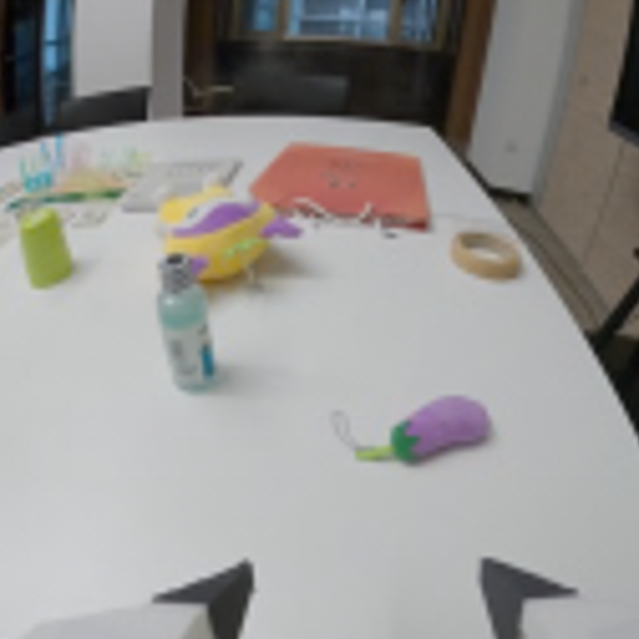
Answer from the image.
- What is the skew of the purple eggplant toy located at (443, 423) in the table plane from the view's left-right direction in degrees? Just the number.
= 19
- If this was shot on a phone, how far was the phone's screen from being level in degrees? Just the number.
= 53
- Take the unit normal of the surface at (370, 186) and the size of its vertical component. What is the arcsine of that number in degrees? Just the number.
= 89
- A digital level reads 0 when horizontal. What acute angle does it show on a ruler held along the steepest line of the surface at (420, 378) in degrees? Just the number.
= 0
